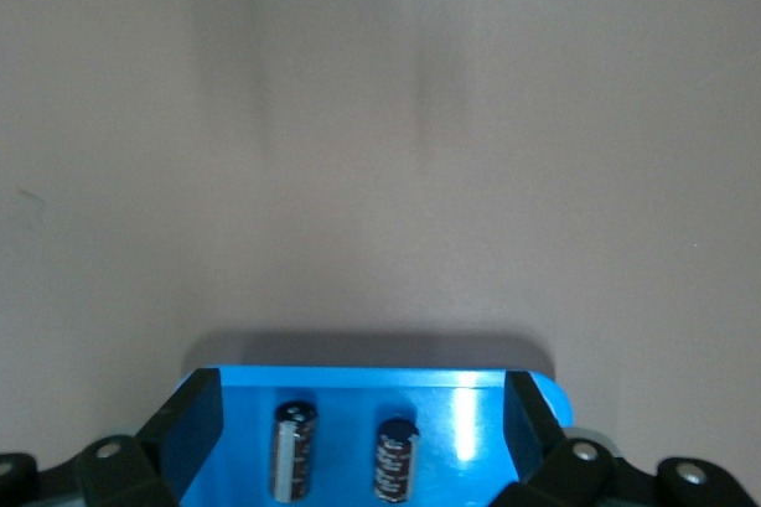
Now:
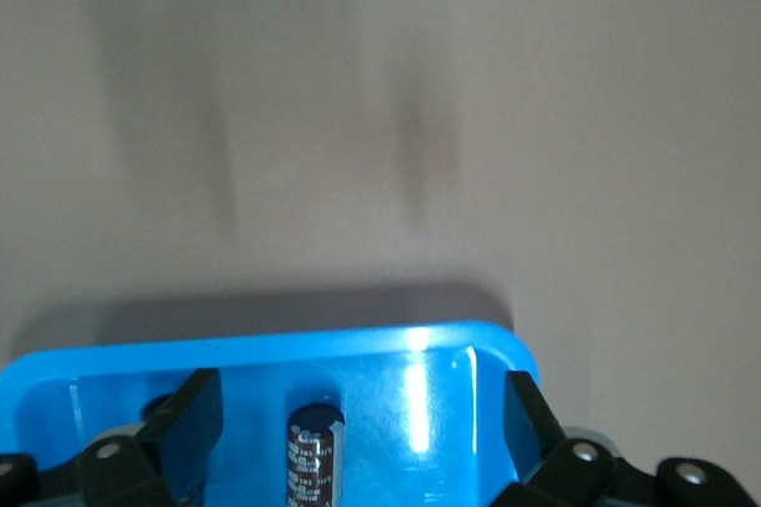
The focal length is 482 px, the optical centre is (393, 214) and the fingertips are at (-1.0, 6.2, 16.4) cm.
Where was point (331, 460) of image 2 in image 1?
[409, 463]
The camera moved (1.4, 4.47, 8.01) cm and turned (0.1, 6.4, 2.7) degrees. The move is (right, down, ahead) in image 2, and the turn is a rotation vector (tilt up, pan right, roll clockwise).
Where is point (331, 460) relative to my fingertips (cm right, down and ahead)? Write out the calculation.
Match in image 1: (409, 463)
Lens distortion: small
Without the rotation = (409, 463) rotated by (-0.1, -6.4, -2.7) degrees = (367, 465)
Disparity in x = 367 - 331 = 36 px
Pixels from centre = 367 - 393 = -26 px
Depth = (focal length × move right - pixels from centre × move ahead) / disparity = (482 × 1.4 - (-26) × 8.01) / 36 = (674.8 - (-208.26)) / 36 = 883.06 / 36 = 24.5 cm
Right of the camera = (x - centre x) × depth / focal length = (331 - 393) × 24.5 / 482 = -3.2 cm
Down from the camera = (y - centre y) × depth / focal length = (460 - 214) × 24.5 / 482 = 12.5 cm
Offset = (right, down, depth) - fingertips = (-3.2, 12.5, 24.5) - (-1.0, 6.2, 16.4) = (-2.2, 6.3, 8.1) cm
Would closing now pinch that exact spot? no
